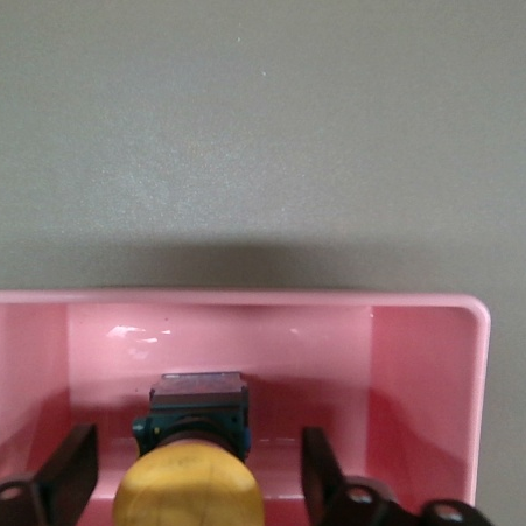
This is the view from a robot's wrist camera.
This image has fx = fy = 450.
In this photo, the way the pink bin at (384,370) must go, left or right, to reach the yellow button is left.
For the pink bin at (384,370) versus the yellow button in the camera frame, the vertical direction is up.
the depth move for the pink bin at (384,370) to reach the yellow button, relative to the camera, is closer
